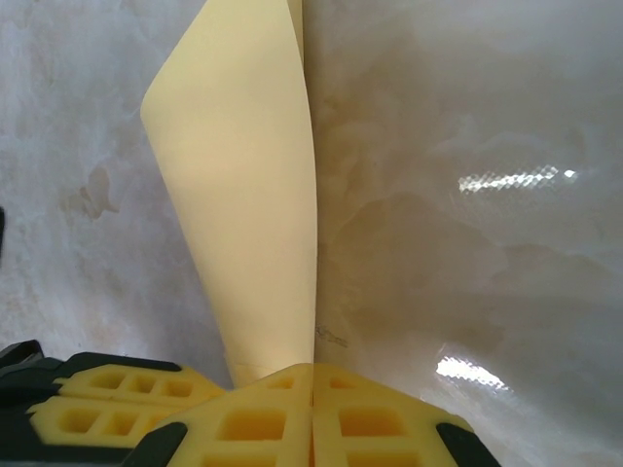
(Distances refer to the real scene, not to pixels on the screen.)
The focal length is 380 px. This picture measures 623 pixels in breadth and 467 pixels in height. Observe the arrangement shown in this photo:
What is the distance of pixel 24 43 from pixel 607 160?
0.997 feet

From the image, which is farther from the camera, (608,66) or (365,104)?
(365,104)

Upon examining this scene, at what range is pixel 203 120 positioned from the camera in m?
0.14

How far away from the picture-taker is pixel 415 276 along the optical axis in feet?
0.34

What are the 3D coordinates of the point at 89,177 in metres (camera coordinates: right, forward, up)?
(-0.126, 0.214, 0.034)

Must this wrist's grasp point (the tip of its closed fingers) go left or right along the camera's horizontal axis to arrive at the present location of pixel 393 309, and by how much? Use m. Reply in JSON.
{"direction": "right", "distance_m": 0.023}

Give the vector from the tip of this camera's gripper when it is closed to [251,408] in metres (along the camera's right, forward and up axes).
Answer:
(-0.012, -0.024, 0.004)

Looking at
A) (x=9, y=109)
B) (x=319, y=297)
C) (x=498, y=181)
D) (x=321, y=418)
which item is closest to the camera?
(x=321, y=418)

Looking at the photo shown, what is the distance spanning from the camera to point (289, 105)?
117 mm

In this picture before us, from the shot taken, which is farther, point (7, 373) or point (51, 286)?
point (51, 286)

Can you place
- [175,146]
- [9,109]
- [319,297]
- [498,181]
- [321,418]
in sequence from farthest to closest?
[9,109]
[175,146]
[319,297]
[498,181]
[321,418]

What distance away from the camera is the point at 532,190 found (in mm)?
84

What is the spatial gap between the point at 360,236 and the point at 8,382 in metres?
0.12

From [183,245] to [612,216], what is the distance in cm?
15.1

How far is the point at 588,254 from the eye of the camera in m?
0.08

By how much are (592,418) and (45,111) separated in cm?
29.9

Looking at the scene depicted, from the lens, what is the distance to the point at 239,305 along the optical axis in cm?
14.9

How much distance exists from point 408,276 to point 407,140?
3.7 centimetres

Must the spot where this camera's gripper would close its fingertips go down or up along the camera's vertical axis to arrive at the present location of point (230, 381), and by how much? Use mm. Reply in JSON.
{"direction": "down", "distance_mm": 28}

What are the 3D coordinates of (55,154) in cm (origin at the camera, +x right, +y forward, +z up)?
(-16.0, 23.7, 5.2)

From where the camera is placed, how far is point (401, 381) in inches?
4.46

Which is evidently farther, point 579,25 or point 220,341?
point 220,341

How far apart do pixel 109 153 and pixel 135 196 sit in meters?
0.03

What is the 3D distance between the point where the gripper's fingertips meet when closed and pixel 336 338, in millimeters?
33

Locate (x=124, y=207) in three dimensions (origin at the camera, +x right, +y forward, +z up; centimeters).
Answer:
(-9.7, 19.6, 1.5)

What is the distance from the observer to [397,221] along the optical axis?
0.10 m

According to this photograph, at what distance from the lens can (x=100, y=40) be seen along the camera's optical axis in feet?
0.60
